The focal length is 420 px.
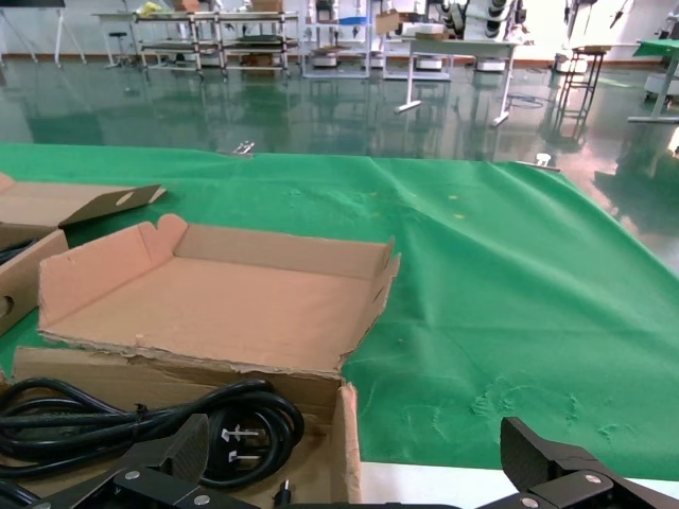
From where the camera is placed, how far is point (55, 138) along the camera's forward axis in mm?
3056

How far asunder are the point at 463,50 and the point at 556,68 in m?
2.138

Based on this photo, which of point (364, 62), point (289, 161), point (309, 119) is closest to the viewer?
point (289, 161)

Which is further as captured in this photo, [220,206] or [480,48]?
[480,48]

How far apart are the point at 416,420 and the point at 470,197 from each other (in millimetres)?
370

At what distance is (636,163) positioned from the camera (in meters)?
2.501

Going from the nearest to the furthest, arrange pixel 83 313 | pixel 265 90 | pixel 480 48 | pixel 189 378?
pixel 189 378
pixel 83 313
pixel 480 48
pixel 265 90

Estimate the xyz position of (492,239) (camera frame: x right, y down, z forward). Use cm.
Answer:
(17.6, -2.0, 48.3)

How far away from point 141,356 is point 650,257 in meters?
0.502

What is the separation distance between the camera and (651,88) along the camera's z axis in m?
3.614

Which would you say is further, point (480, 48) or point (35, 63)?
point (35, 63)

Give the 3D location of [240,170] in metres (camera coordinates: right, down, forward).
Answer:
(-0.163, -0.139, 0.669)

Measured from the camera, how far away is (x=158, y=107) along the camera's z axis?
143.50 inches

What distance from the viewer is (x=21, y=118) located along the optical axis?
3414 millimetres

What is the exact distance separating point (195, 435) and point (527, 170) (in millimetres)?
654

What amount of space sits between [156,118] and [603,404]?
3787mm

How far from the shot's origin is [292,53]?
4.590 m

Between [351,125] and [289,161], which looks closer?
[289,161]

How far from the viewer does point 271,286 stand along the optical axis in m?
0.394

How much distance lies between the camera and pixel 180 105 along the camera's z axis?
369.2 cm

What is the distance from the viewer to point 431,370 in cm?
32.1

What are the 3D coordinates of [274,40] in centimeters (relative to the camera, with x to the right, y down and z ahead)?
(-71.4, -228.6, 437.0)

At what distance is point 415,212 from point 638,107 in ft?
12.922
